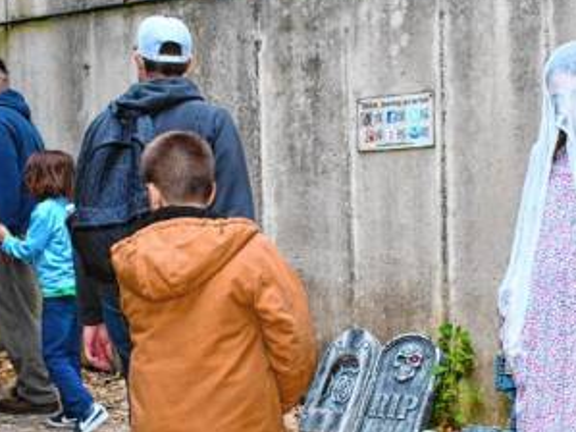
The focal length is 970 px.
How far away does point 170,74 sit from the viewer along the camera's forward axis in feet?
12.3

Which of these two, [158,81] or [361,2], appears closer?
[158,81]

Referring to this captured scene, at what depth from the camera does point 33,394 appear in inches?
258

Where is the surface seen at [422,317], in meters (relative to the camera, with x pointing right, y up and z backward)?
(0.84, -0.63, -5.99)

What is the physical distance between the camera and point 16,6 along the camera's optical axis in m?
8.33

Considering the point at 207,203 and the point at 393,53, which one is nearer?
the point at 207,203

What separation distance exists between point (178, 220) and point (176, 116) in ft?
2.20

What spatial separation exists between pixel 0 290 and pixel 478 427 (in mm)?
3266

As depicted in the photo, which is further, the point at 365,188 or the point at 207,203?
the point at 365,188

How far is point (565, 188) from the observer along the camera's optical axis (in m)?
3.57

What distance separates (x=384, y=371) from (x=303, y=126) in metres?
1.74

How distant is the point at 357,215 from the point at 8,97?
2.55m

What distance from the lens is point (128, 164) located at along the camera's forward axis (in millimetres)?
3628

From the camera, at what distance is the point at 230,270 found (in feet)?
9.75

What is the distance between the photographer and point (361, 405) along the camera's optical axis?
594 centimetres

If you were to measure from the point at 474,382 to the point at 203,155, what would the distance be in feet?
10.5

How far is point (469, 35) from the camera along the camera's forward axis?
5.73 m

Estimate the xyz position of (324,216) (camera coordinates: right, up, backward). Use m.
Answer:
(0.25, -0.01, -6.47)

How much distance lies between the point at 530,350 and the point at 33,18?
5.84 meters

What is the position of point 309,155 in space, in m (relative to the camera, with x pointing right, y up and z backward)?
(0.15, 0.41, -6.55)

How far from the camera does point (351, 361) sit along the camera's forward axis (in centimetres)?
623
